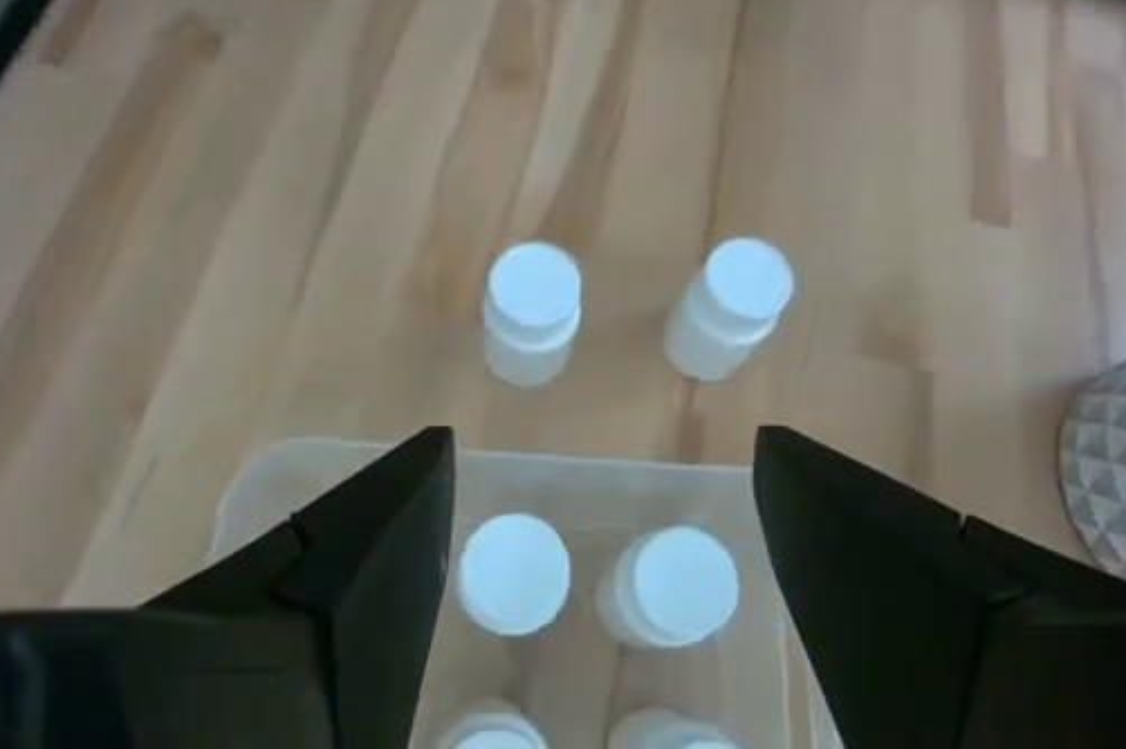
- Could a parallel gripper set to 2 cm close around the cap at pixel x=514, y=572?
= Nope.
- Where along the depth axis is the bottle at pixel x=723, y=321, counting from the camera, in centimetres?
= 29.5
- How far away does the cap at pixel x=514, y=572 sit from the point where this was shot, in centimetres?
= 23.5
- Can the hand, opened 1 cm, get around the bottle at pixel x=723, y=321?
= Nope.
